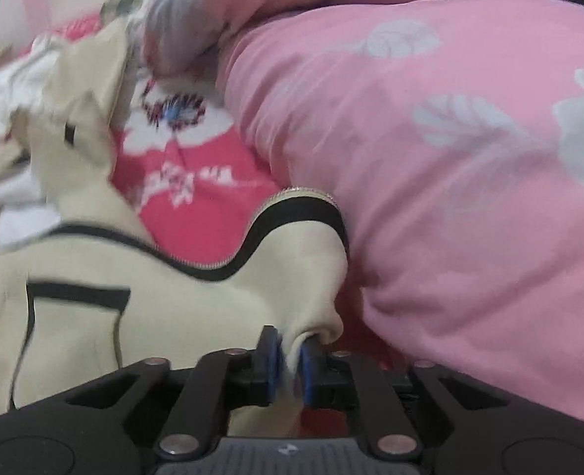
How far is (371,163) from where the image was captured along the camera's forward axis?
188mm

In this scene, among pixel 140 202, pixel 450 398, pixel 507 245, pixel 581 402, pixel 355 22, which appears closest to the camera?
pixel 450 398

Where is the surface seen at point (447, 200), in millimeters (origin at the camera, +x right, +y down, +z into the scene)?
(68, -17, 152)

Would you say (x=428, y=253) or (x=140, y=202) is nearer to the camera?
(x=428, y=253)

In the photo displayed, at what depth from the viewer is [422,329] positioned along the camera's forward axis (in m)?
0.159

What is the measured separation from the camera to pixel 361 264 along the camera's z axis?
7.60 inches

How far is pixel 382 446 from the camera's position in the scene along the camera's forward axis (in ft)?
0.182

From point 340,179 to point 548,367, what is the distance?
145mm

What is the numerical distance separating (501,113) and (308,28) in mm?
194

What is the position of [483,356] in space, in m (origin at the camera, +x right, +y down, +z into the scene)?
(0.078, 0.047, 0.130)

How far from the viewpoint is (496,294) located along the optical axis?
5.10 inches

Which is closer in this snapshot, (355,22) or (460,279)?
(460,279)

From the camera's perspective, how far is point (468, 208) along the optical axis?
145mm

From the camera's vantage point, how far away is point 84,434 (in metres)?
0.052

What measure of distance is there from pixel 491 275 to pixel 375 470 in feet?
0.358

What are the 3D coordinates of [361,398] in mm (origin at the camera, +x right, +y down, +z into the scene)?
(15, 35, 75)

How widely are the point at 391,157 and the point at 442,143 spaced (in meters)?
0.029

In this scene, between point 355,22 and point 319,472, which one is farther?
point 355,22

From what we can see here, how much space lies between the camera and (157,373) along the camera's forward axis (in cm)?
8.3

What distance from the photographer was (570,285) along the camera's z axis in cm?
10.8

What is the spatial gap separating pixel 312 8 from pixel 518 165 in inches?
9.63

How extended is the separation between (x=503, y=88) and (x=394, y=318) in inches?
4.96

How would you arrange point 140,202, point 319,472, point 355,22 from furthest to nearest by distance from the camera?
point 140,202 → point 355,22 → point 319,472
